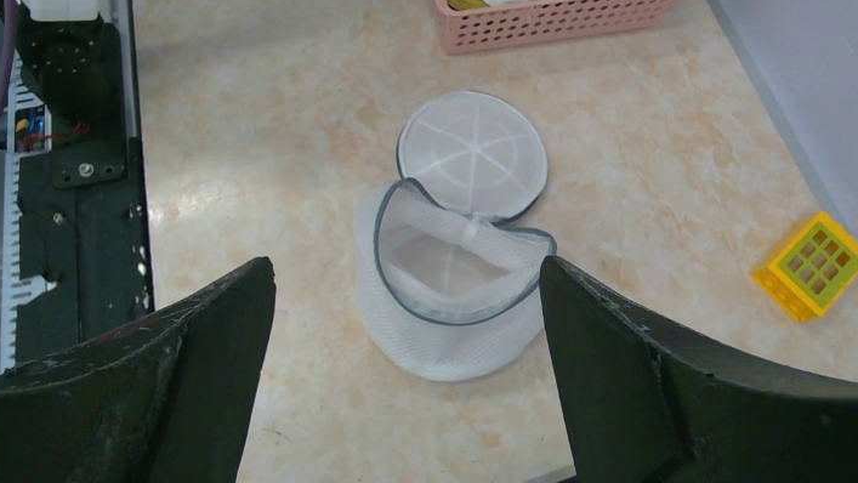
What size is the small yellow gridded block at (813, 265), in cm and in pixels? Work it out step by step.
Real span ≈ 10.1 cm
Endpoints: (778, 303), (845, 232)
Span in pixels = √((845 - 778)² + (303 - 232)²) = 98 px
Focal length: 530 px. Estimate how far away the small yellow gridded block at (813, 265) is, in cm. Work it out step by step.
Depth = focal length · real span / span in pixels = 530 · 10.1 / 98 = 54.6 cm
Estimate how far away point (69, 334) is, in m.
0.47
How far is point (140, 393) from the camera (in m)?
0.07
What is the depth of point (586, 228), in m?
0.55
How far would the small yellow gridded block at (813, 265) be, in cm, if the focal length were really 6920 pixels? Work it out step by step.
Depth = focal length · real span / span in pixels = 6920 · 10.1 / 98 = 713.2 cm
